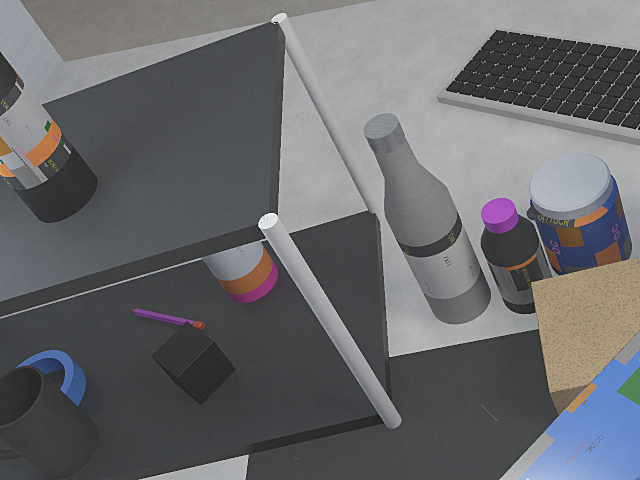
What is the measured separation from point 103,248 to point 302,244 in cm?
34.1

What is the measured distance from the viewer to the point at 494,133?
3.473 ft

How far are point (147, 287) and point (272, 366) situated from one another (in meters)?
0.230

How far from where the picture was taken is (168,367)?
91.6 cm

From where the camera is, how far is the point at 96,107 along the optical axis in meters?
0.881

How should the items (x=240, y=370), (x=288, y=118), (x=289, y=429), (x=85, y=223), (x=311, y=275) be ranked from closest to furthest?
(x=311, y=275)
(x=85, y=223)
(x=289, y=429)
(x=240, y=370)
(x=288, y=118)

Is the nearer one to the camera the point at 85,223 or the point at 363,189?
the point at 85,223

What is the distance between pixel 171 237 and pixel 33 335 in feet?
1.578

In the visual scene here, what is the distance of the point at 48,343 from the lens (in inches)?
42.97

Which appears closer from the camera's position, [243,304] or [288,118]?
[243,304]

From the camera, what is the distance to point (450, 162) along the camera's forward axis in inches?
41.53

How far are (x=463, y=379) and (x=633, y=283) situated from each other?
6.78 inches

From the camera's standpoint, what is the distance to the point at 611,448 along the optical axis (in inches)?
17.39

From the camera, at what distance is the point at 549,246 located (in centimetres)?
85.4

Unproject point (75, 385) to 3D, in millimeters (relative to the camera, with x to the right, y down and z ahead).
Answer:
(-259, 154, 1001)

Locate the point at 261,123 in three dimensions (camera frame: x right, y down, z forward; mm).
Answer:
(-47, -94, 758)

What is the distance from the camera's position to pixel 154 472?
0.913 meters
